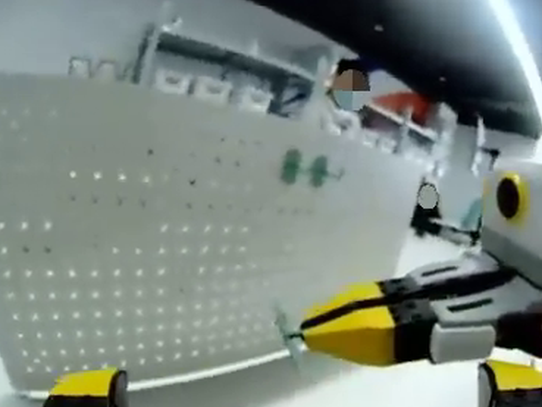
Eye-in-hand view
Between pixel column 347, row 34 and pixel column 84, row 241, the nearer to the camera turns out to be pixel column 84, row 241.
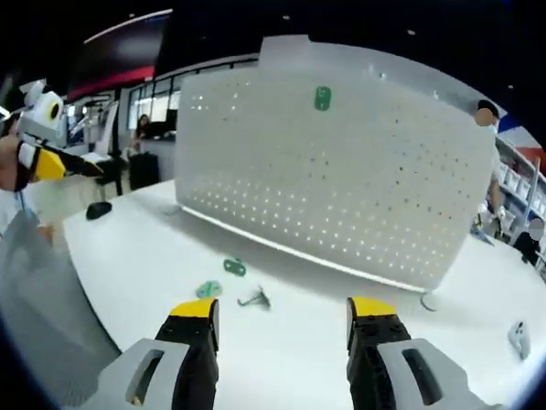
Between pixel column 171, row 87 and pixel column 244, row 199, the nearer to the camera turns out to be pixel column 244, row 199.
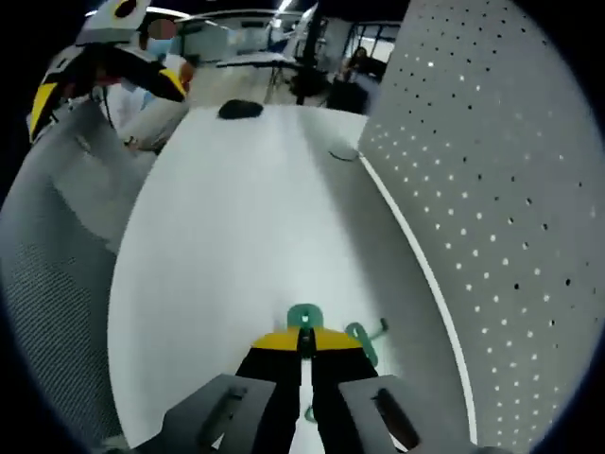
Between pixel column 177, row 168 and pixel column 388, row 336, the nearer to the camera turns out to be pixel column 388, row 336.
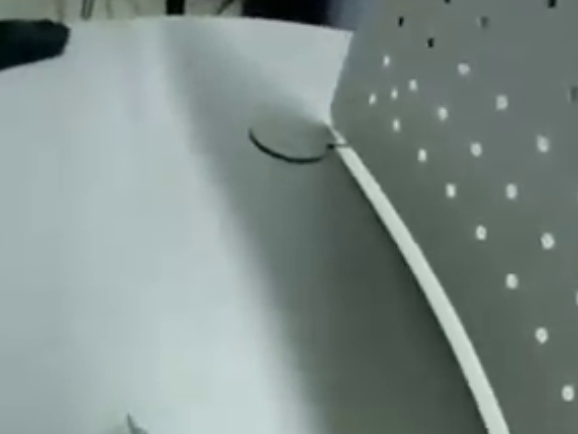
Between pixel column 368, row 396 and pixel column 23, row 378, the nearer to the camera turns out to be pixel column 23, row 378.
